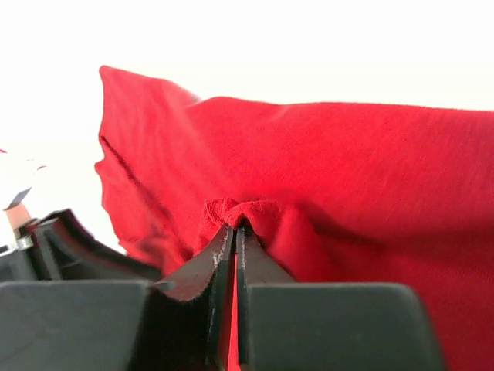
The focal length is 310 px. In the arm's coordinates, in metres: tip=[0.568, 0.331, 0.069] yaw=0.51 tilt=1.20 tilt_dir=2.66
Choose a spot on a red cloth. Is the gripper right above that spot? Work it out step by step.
Red cloth: pixel (258, 212)
Going straight down, the gripper lands at: (266, 224)
Offset right in the image ≈ 0.019 m (as if seen from straight overhead; perspective puts the point's pixel left of the landing spot)
Offset up in the image ≈ 0.008 m
Image right, in the arm's axes = (cos(yaw), sin(yaw)) = (cos(0.51), sin(0.51)) = (0.873, 0.488)
Image up, in the arm's axes = (-sin(yaw), cos(yaw)) = (-0.488, 0.873)
Move = offset right × image right + offset up × image up = 0.019 × (0.873, 0.488) + 0.008 × (-0.488, 0.873) = (0.013, 0.016) m
Goal = tip + move = (0.568, 0.331) + (0.013, 0.016) = (0.581, 0.347) m
Length of the move = √(0.013² + 0.016²) = 0.021 m
Lined up (within 0.02 m)? 0.021 ≥ 0.02, so no
